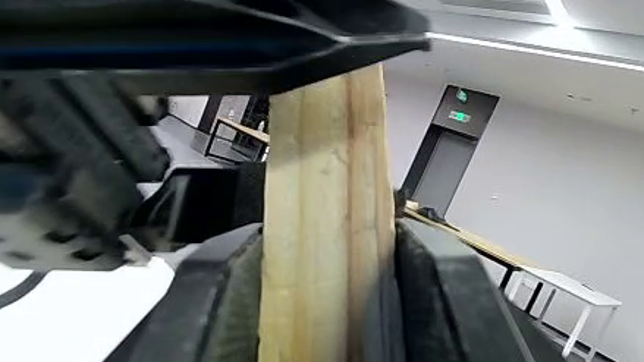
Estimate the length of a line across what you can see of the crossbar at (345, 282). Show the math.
Physical size: about 2.5 cm
Opposite edges: (261, 282), (393, 282)
Size in the image = 393 - 261 = 132 px
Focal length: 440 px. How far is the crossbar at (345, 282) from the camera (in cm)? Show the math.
Depth = focal length * physical size / size in the image = 440 * 2.5 / 132 = 8.3 cm
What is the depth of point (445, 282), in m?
0.070
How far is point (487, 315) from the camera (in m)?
0.062
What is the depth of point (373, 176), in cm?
9.5
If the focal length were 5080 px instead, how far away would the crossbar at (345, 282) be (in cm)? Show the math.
Depth = focal length * physical size / size in the image = 5080 * 2.5 / 132 = 96.2 cm
